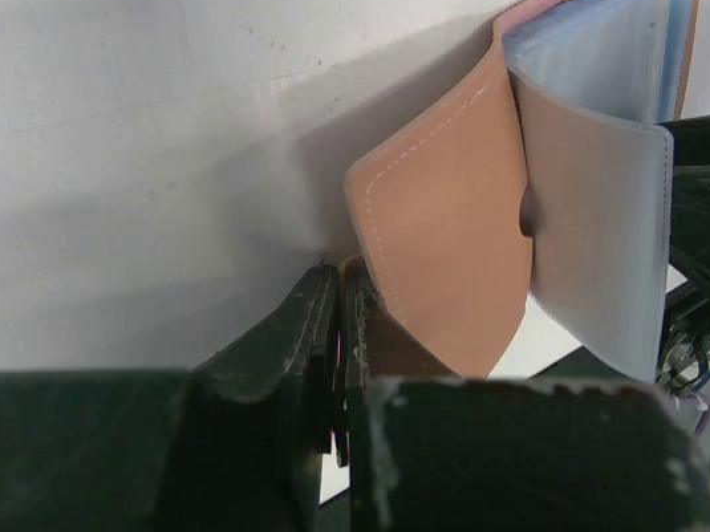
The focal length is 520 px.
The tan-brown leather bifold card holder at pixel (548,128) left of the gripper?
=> No
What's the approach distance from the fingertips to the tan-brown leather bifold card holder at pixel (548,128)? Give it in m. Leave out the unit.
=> 0.026
